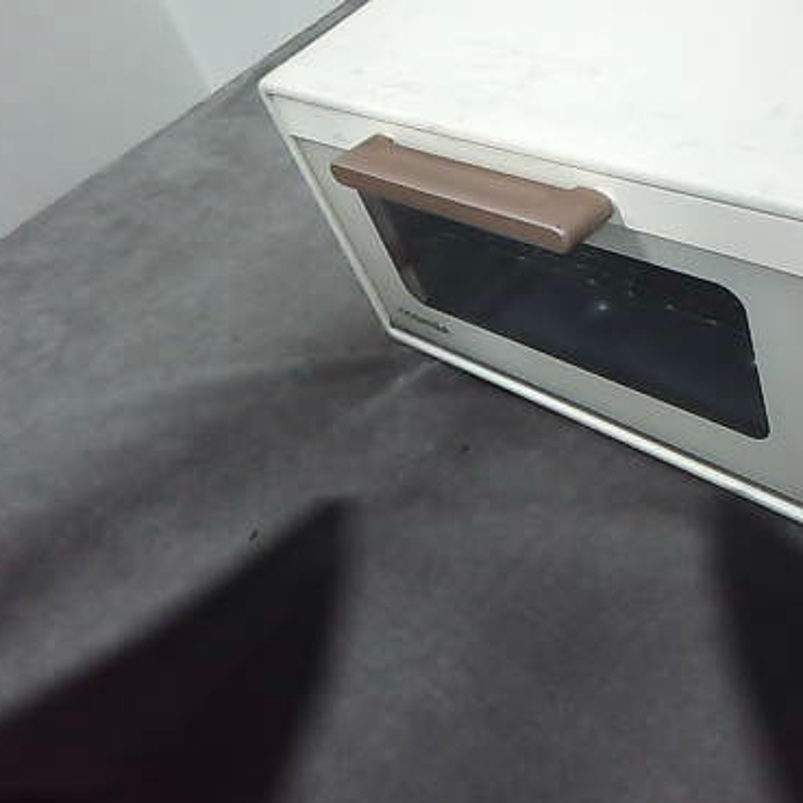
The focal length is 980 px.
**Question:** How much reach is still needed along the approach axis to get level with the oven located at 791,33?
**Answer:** Approx. 27.6 cm.

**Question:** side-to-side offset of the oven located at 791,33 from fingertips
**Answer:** Right 10.0 cm.

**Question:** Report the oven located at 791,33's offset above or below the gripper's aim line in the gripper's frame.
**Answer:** Up 2.8 cm.

